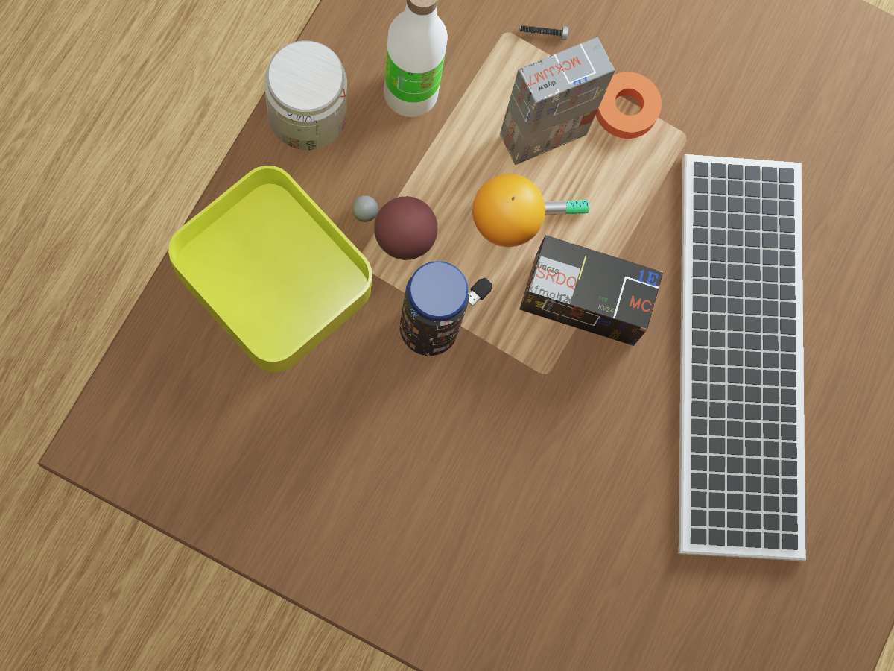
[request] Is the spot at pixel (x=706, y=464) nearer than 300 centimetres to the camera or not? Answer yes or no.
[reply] Yes
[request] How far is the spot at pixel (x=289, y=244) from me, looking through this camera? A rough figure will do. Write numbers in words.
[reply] One hundred fifty-five centimetres
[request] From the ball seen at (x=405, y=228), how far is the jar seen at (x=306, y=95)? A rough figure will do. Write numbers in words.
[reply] Seventeen centimetres
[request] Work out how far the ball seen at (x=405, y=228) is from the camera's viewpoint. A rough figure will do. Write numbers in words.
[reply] One hundred fifty centimetres
